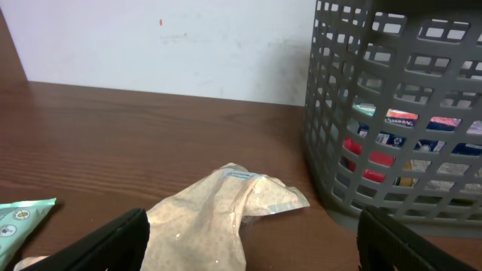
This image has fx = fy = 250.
What's the horizontal offset of the teal packet at (x=22, y=214) from the tool tip in this view?
A. 0.229 m left
B. 0.229 m right
Answer: A. 0.229 m left
How far forward along the approach axis does the teal packet at (x=22, y=214) sit relative to the gripper's fingertips?
A. 0.120 m
B. 0.068 m
Answer: A. 0.120 m
